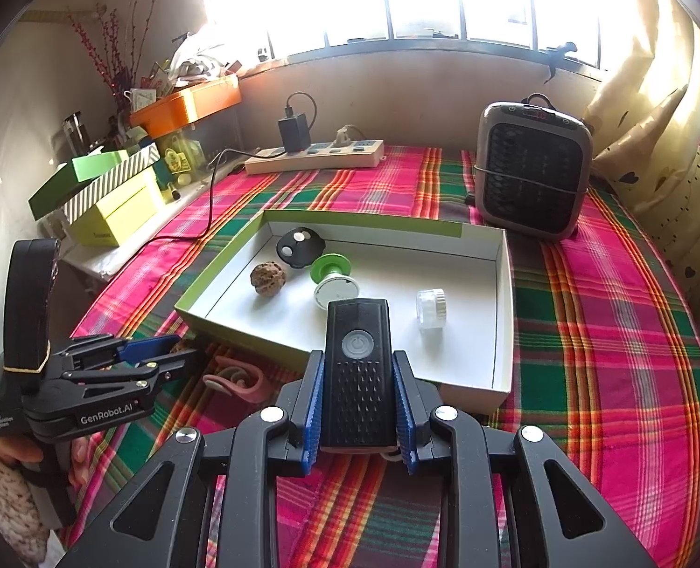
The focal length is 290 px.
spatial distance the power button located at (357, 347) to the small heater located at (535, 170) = 23 cm
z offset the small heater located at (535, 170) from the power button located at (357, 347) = 10 cm
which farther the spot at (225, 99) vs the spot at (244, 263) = The spot at (225, 99)
